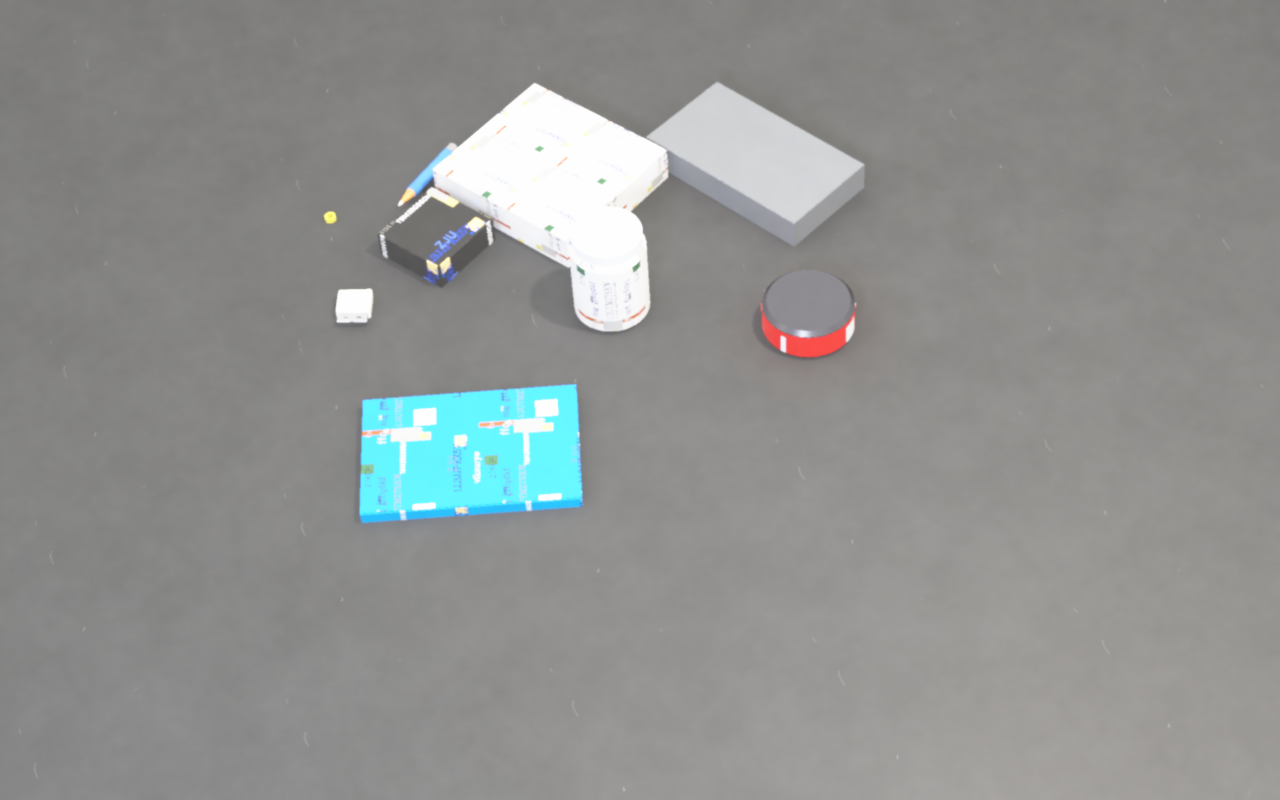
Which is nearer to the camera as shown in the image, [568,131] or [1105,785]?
[1105,785]

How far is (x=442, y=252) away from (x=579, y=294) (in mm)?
151

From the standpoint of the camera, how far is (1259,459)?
2073 mm

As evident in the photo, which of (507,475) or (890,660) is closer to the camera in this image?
(890,660)

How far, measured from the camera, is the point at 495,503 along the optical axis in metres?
2.067

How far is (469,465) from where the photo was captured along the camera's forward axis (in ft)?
6.878

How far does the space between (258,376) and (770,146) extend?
54.1 cm

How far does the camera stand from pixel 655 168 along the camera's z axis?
7.592 ft

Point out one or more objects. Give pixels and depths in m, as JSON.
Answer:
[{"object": "can", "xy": [808, 313], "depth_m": 2.165}]

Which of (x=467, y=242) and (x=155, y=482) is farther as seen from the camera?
(x=467, y=242)

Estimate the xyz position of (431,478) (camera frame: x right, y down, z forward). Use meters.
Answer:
(-0.182, 0.069, 2.089)

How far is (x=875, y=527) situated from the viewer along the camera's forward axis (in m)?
2.044

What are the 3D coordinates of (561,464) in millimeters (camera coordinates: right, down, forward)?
(-69, 56, 2092)

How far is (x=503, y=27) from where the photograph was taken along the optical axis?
2505 millimetres

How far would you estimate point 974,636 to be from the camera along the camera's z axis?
1.965m

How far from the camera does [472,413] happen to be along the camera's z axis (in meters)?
2.136

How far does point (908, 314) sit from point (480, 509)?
1.458ft

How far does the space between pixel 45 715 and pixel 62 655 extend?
0.060 m
